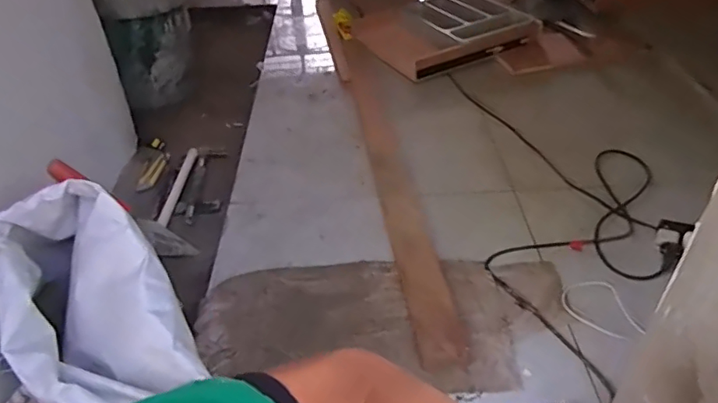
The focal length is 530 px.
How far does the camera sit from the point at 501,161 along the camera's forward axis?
3.878 ft

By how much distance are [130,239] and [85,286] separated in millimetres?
89

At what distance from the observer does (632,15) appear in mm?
1868

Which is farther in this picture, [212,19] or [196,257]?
[212,19]

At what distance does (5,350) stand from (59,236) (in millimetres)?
177

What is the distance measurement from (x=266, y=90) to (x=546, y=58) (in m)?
0.808

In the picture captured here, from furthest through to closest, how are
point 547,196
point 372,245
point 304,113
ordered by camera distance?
point 304,113 > point 547,196 > point 372,245

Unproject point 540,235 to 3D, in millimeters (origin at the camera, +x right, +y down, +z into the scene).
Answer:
(341, 63, 993)

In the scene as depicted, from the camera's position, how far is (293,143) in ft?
4.154

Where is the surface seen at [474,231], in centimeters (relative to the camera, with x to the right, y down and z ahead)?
(21.9, 5.7, 100.5)

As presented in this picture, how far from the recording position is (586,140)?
1254 mm

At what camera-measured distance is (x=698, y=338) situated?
50.4 centimetres

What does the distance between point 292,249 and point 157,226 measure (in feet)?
0.918

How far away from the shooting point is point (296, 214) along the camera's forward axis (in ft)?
3.504

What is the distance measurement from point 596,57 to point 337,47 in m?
0.783

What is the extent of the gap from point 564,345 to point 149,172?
3.164ft

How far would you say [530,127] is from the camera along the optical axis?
1291 mm

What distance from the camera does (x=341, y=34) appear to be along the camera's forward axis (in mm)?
1716

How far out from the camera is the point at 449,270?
0.928 meters

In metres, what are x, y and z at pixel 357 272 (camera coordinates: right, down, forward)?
(-0.003, 0.127, 0.944)

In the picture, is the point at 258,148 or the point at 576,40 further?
the point at 576,40

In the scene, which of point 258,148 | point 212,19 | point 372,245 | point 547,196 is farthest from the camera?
point 212,19

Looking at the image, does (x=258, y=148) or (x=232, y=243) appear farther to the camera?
(x=258, y=148)
